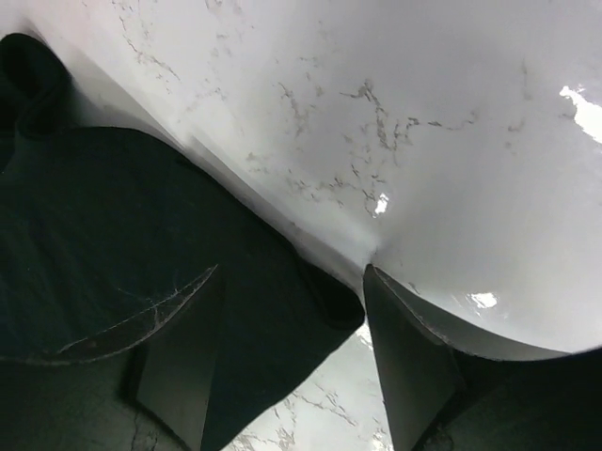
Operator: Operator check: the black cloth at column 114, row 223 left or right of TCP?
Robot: Looks like left.
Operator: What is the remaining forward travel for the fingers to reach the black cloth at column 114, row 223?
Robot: Something like 59 millimeters.
